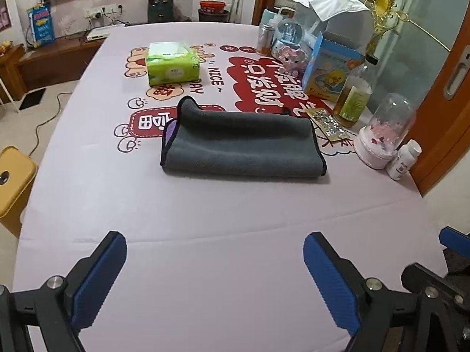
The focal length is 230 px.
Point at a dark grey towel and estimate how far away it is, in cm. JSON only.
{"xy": [240, 145], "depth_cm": 43.6}
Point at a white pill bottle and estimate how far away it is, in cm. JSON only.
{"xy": [404, 160], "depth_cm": 39.1}
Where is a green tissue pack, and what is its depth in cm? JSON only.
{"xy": [172, 64], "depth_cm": 52.0}
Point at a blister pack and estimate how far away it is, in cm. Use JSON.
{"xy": [329, 122], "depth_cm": 51.6}
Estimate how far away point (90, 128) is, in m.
0.45
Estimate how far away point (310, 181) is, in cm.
41.3
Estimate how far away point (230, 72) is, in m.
0.62
